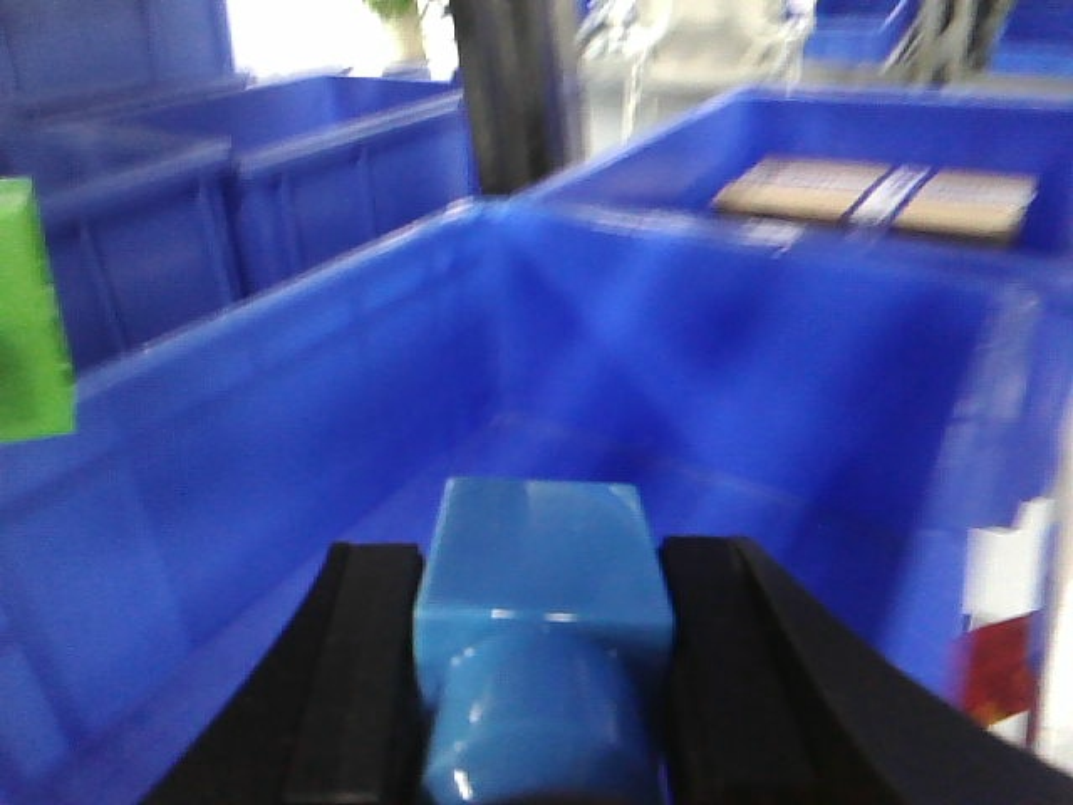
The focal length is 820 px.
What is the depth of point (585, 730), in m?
0.082
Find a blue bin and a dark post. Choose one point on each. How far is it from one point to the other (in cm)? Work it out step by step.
Blue bin: pixel (753, 369), depth ≈ 49.5 cm
Dark post: pixel (513, 93), depth ≈ 78.2 cm
Gap across the image ≈ 30.4 cm
Depth gap = 78.2 - 49.5 = 28.7 cm
Distance = sqrt(gap across the image^2 + depth gap^2) = sqrt(30.4^2 + 28.7^2) = 41.8 cm
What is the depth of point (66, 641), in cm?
34.4
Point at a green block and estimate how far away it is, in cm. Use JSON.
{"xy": [29, 319], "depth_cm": 21.5}
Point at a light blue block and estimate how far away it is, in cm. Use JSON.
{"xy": [545, 524], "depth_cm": 10.9}
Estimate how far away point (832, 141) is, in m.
0.924
